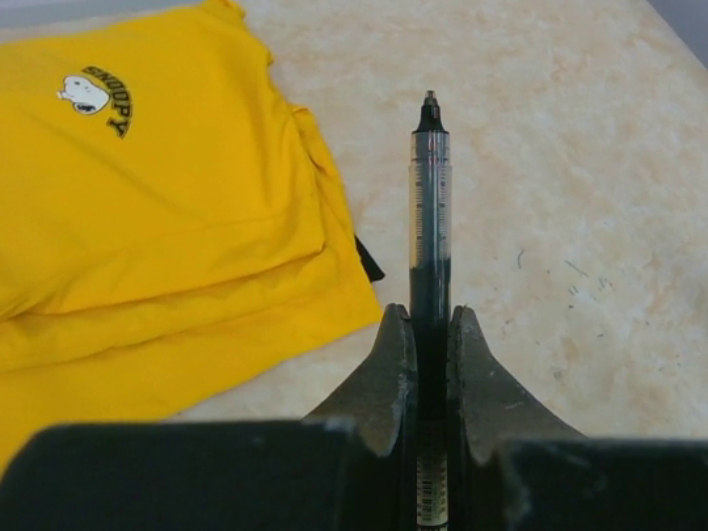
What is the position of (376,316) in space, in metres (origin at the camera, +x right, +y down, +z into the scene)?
(0.017, 0.035, 0.400)

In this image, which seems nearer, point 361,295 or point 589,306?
point 361,295

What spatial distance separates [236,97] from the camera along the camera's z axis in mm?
421

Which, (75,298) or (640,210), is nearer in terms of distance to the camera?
(75,298)

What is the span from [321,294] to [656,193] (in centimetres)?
37.1

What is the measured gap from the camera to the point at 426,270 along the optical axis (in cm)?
12.7

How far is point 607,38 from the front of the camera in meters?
0.64

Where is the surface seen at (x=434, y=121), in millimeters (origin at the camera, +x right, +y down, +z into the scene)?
(19, -33, 128)

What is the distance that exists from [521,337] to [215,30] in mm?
331

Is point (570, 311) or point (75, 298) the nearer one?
point (75, 298)

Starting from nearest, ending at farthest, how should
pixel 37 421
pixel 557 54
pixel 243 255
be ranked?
pixel 37 421
pixel 243 255
pixel 557 54

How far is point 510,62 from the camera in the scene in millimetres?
579

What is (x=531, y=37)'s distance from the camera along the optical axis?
604 mm

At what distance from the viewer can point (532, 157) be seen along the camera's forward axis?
1.724 ft

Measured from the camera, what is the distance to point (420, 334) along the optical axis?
0.397ft

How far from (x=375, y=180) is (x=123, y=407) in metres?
0.25

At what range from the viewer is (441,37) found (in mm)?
573

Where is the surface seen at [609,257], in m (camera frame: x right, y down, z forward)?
(0.233, -0.007, 0.491)

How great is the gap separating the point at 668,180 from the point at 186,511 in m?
0.63

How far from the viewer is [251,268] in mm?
380

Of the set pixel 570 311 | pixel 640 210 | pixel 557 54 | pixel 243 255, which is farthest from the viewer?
pixel 557 54

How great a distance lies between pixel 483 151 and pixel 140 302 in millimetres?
318

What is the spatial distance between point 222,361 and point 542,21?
0.52m
